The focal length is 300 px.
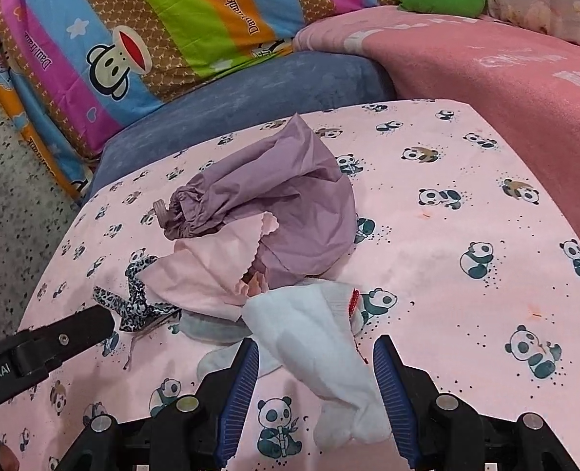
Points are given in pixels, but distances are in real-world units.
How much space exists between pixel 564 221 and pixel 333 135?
9.70 inches

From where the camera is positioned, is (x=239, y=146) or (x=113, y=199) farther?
(x=113, y=199)

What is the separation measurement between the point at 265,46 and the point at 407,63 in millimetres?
541

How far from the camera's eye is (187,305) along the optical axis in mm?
182

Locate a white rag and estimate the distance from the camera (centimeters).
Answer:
(314, 335), 13.0 centimeters

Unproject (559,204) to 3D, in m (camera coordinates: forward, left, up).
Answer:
(0.280, -0.351, 0.056)

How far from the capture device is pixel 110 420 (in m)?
0.063

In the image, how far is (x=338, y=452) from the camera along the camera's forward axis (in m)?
0.116

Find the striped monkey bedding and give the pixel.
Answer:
(158, 24)

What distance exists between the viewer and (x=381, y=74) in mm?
598

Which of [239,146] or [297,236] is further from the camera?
[239,146]

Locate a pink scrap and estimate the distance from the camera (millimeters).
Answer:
(212, 277), 174 millimeters

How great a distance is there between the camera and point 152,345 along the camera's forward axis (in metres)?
0.197

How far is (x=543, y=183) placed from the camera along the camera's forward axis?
30.0 cm

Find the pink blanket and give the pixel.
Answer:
(557,107)

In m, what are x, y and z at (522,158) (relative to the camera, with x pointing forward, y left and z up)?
(0.324, -0.320, 0.122)

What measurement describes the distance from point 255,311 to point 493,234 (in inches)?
6.45

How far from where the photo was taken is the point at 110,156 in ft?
2.036

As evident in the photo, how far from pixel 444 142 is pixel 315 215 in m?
0.174

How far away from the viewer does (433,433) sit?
6.0cm

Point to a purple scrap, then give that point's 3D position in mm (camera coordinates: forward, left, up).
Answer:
(294, 199), at (192, -2, 23)

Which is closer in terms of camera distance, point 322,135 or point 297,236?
point 297,236
